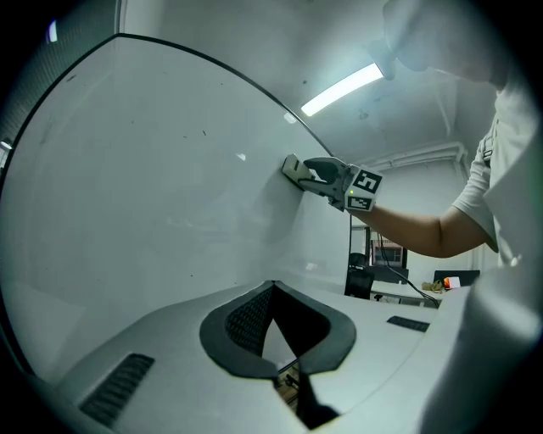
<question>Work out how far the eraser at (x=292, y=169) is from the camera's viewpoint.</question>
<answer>299 mm</answer>
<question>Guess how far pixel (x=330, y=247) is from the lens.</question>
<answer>476 mm</answer>
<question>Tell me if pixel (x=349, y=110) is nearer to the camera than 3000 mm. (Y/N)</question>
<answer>Y</answer>
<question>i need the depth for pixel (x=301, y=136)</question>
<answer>396 mm</answer>
